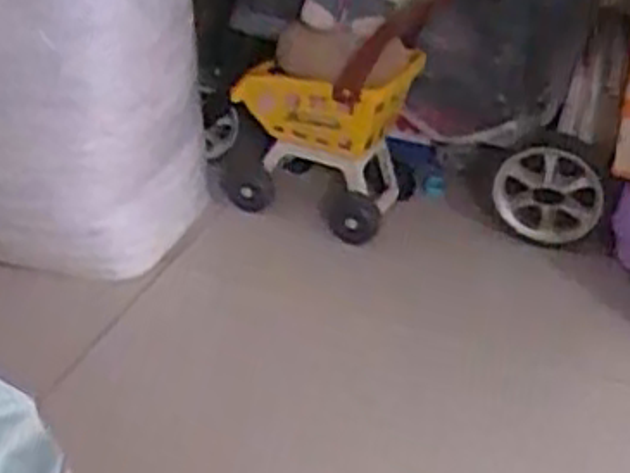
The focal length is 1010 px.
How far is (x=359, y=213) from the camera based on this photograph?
1.60 meters

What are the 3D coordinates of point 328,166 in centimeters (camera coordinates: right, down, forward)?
(2.2, -11.2, 161.1)

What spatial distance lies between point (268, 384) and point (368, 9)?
0.67 meters

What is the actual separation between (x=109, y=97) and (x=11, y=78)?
0.14 metres

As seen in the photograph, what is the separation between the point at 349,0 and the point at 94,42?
0.38 metres

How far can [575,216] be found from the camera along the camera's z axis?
167.0 cm

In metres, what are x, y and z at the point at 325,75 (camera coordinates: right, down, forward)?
(0.016, -0.251, 1.561)

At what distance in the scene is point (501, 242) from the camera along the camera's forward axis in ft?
5.42

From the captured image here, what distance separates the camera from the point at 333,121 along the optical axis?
153.7cm

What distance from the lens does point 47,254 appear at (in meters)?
1.51

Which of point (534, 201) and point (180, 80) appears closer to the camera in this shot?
point (180, 80)

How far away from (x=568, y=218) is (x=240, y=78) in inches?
23.30

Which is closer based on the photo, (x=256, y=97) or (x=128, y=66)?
(x=128, y=66)

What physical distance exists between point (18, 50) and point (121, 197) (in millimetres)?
251

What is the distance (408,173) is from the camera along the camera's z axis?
5.913 ft

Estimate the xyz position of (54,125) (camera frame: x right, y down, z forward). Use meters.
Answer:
(-0.370, -0.158, 1.420)

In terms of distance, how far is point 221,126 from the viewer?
176.6 centimetres

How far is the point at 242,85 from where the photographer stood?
166.6 centimetres

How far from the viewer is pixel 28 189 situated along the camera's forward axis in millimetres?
1463

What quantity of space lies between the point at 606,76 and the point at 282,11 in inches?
19.87

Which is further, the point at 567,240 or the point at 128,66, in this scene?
the point at 567,240
